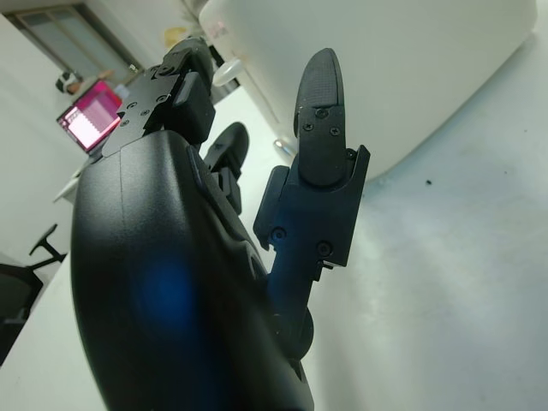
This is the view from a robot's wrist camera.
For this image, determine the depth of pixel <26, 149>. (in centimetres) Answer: 213 centimetres
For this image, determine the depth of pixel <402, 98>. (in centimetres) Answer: 17 centimetres
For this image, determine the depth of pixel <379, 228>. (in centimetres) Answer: 17 centimetres
